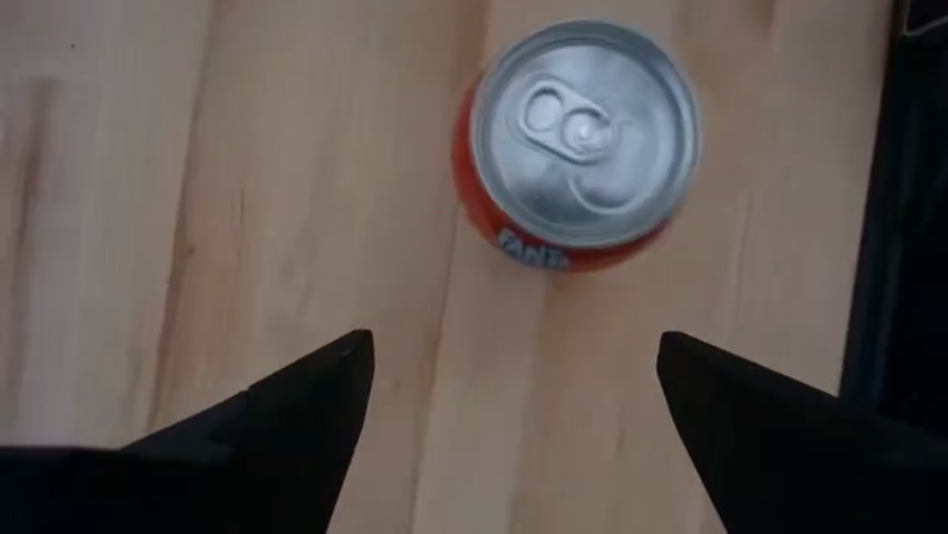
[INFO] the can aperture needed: 6.3 cm
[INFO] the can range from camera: 11.6 cm
